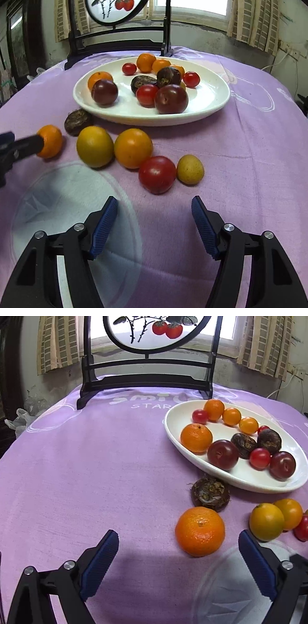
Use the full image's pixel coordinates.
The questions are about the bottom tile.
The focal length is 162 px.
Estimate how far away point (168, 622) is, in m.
0.10
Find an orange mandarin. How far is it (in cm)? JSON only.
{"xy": [199, 531], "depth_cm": 12.3}
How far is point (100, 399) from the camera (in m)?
0.35
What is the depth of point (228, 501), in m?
0.17
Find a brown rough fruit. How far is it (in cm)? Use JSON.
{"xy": [210, 494], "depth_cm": 16.4}
